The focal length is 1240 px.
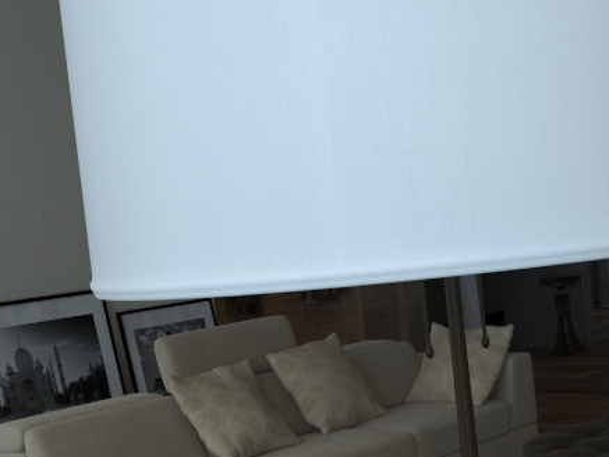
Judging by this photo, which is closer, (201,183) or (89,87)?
(201,183)

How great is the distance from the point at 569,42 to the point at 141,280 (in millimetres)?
398

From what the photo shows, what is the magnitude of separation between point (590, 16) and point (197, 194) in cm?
33

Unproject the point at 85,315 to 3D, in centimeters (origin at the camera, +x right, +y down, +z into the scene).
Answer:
(-121, 49, 709)

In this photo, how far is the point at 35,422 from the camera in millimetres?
5218

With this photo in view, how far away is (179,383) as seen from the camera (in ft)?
18.0

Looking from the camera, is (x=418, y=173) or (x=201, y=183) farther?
(x=201, y=183)

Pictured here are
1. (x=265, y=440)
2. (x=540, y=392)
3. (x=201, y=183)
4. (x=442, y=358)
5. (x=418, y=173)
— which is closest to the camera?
(x=418, y=173)

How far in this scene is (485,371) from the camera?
20.5 feet

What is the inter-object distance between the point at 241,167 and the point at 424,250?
16 centimetres

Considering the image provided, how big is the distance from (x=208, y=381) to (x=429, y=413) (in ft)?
3.82

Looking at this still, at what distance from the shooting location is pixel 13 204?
6.88 m

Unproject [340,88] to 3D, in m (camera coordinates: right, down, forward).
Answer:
(0.03, -0.10, 0.91)

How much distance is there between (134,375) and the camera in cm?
724

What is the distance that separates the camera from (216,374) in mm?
5678

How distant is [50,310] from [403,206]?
6.24 meters

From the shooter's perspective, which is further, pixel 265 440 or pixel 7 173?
pixel 7 173

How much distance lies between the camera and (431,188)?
90 cm

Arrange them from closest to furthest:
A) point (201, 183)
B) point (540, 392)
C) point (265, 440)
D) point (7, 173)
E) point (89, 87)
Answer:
point (201, 183) < point (89, 87) < point (265, 440) < point (7, 173) < point (540, 392)

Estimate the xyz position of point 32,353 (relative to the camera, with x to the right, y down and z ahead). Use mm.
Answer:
(-1438, 669, 6810)

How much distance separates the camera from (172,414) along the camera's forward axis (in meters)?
5.50

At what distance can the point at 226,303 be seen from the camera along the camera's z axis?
411 inches
